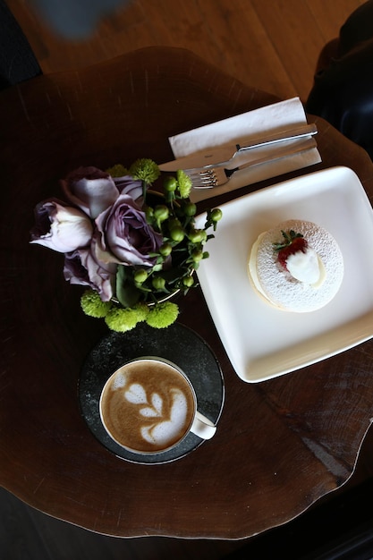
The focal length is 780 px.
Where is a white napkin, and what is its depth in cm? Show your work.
Location: (245, 133)
Opposite edges: (175, 156), (306, 121)
Size in the image = sqrt((306 - 175)^2 + (156 - 121)^2) = 136 px
True size: about 16.7 cm
Depth = focal length * true size / size in the image = 780 * 16.7 / 136 = 95.8 cm
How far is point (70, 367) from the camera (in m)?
0.945
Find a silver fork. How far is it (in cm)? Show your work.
Location: (226, 173)
Opposite edges: (191, 182), (316, 143)
Size in the image = sqrt((316 - 191)^2 + (182 - 143)^2) = 131 px
True size: about 15.8 cm
Depth = focal length * true size / size in the image = 780 * 15.8 / 131 = 94.1 cm
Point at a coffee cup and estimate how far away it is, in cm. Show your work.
Location: (151, 406)
Opposite edges: (103, 389), (216, 429)
Size in the image = sqrt((216 - 103)^2 + (429 - 389)^2) = 120 px
True size: about 13.9 cm
Depth = focal length * true size / size in the image = 780 * 13.9 / 120 = 90.3 cm
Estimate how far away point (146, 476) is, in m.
0.948
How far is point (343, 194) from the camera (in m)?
0.975
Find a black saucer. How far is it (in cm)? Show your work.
Location: (160, 346)
Opposite edges: (80, 389), (219, 369)
Size in the image = sqrt((219 - 80)^2 + (389 - 369)^2) = 140 px
True size: about 17.1 cm
Depth = focal length * true size / size in the image = 780 * 17.1 / 140 = 95.3 cm
